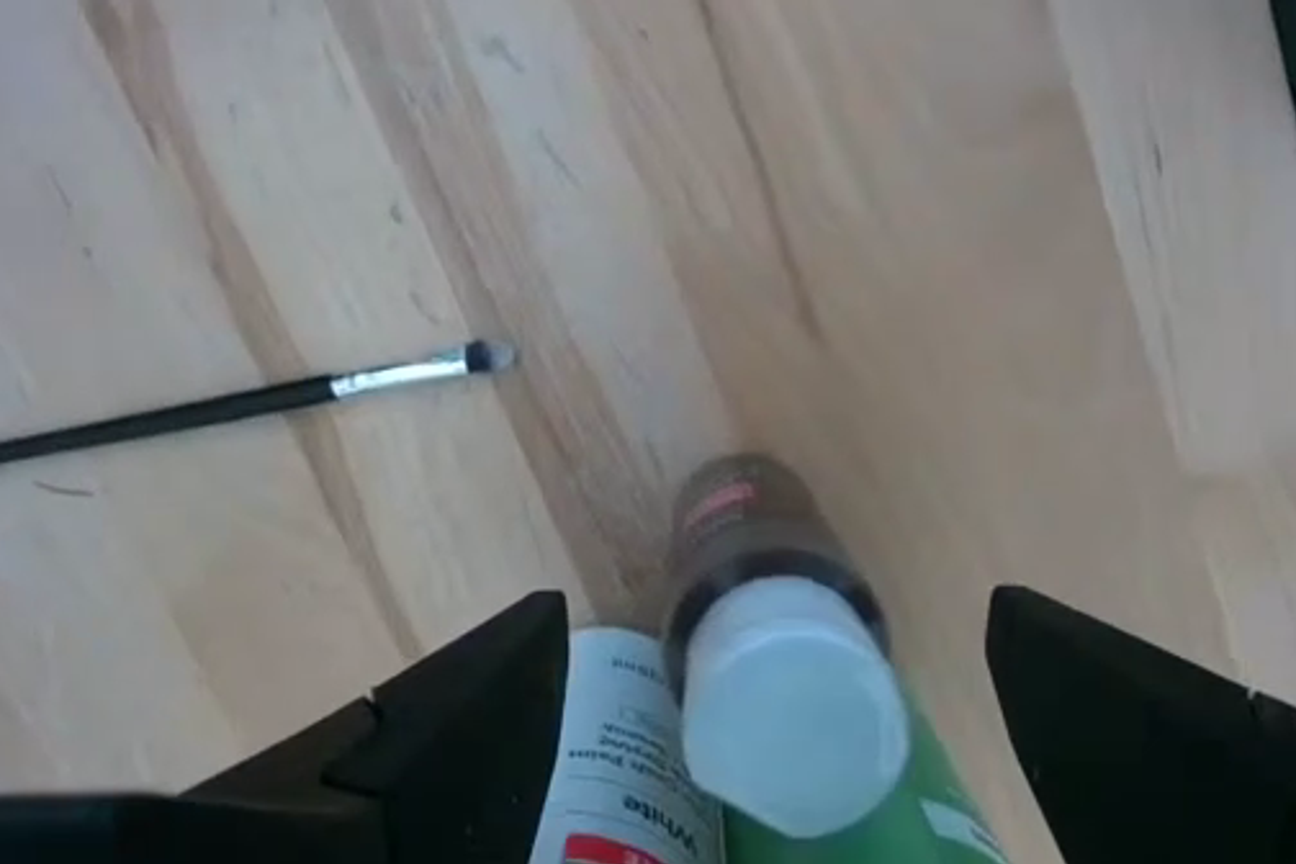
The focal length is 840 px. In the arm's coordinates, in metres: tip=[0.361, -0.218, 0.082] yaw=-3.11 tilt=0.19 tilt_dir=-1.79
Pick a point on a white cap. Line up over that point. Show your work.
White cap: pixel (795, 734)
Going straight down, the gripper lands at: (773, 616)
Error right in the image ≈ 0.001 m
Error up in the image ≈ -0.008 m
Image right, in the arm's axes = (cos(yaw), sin(yaw)) = (cos(-3.11), sin(-3.11)) = (-1.000, -0.032)
Image up, in the arm's axes = (-sin(yaw), cos(yaw)) = (0.032, -1.000)
Move = error right × image right + error up × image up = 0.001 × (-1.000, -0.032) + (-0.008) × (0.032, -1.000) = (-0.001, 0.008) m
Target = tip + move = (0.361, -0.218) + (-0.001, 0.008) = (0.360, -0.210) m
Length of the move = √((-0.001)² + 0.008²) = 0.008 m
Lined up to begin with (within 0.02 m)? 0.008 < 0.02, so yes
